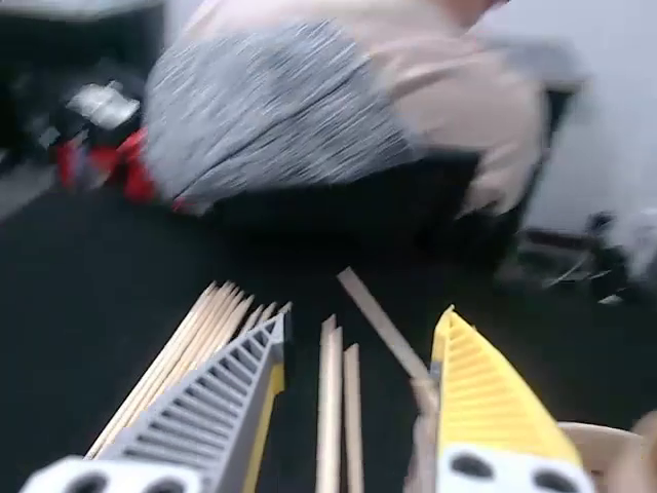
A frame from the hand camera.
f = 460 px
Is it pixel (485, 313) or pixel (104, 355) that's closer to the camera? pixel (104, 355)
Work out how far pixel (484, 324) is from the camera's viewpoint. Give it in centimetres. about 44.8 cm
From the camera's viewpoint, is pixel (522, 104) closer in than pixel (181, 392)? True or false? false
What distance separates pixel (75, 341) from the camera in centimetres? about 39.8 cm
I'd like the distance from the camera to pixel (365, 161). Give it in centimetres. about 42.5 cm
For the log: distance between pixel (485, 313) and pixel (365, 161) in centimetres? about 19.1 cm
